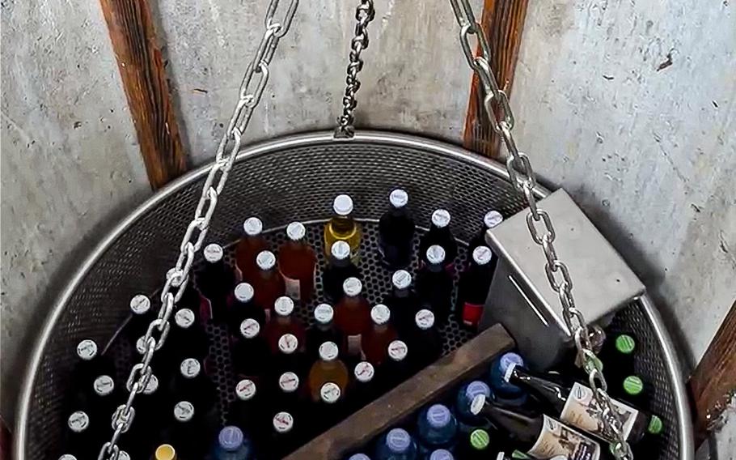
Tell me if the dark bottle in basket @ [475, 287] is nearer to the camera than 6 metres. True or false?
True
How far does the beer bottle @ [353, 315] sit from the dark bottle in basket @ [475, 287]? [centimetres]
20.7 centimetres
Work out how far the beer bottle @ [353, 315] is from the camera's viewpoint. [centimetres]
227.1 centimetres
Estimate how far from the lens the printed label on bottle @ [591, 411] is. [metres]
2.112 metres
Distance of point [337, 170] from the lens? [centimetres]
241.1 centimetres
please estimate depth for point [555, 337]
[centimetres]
214.1 centimetres
